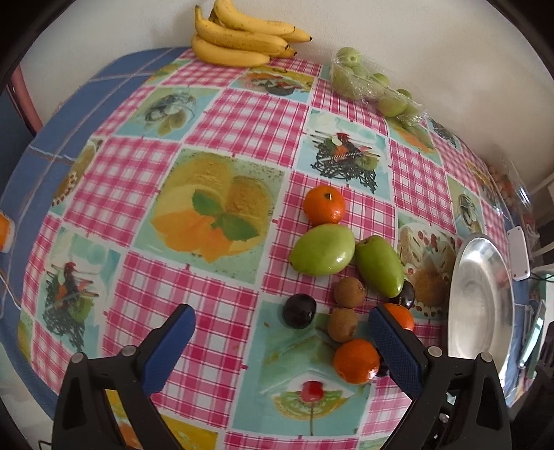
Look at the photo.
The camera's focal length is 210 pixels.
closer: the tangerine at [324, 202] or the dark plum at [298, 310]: the dark plum
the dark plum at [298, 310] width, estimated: 2.3 centimeters
